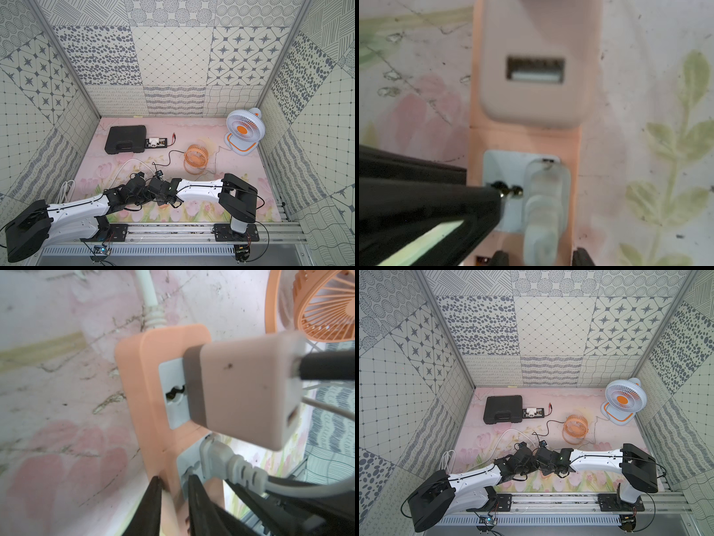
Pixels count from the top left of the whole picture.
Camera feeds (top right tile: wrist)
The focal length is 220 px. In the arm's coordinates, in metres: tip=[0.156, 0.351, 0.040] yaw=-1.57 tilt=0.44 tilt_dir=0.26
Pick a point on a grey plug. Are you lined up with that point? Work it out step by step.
Grey plug: at (547, 192)
Going straight down, the gripper lands at: (545, 227)
Offset right in the image ≈ 0.004 m
Offset up in the image ≈ 0.032 m
Image right, in the arm's axes = (cos(yaw), sin(yaw)) = (cos(-1.57), sin(-1.57)) = (0.001, -1.000)
Image up, in the arm's axes = (-sin(yaw), cos(yaw)) = (1.000, 0.001)
Move = offset right × image right + offset up × image up = 0.004 × (0.001, -1.000) + 0.032 × (1.000, 0.001) = (0.032, -0.004) m
New position = tip + move = (0.156, 0.351) + (0.032, -0.004) = (0.188, 0.347) m
Length of the move = √(0.032² + (-0.004)²) = 0.032 m
Lined up (within 0.02 m)? 0.032 ≥ 0.02, so no
